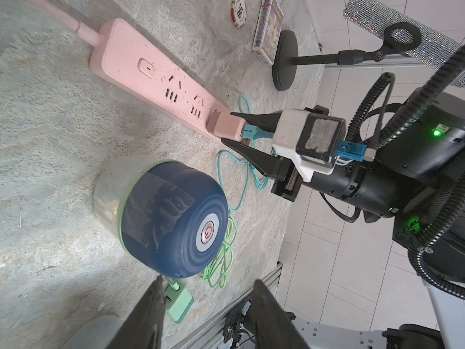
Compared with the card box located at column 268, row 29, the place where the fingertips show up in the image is lower.
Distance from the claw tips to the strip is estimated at 7 inches.
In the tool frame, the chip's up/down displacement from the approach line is 5 inches up.
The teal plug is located 8 inches from the end effector's fingertips.
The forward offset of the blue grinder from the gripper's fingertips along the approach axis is 2 inches.
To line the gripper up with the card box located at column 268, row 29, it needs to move 4 inches to the right.
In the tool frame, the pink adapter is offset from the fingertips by 1 inch to the right, 0 inches up and 8 inches forward.
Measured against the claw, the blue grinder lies left.
